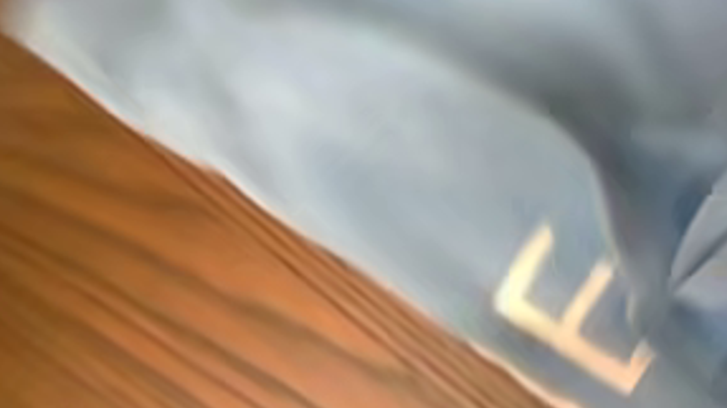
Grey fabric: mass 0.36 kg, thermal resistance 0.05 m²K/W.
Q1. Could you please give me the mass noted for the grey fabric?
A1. The noted mass of the grey fabric is 0.36 kg.

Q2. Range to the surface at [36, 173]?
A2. Approx. 24.8 cm.

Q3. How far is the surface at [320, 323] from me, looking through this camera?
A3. Approx. 21.4 cm.

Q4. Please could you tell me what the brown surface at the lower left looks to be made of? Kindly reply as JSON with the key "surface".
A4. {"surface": "wood"}

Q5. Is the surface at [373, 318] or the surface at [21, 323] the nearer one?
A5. The surface at [373, 318].

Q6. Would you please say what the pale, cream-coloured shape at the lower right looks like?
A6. A letter E

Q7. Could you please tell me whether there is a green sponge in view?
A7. No, there is no green sponge in view.

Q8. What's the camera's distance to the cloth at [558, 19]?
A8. Approx. 18.5 cm.

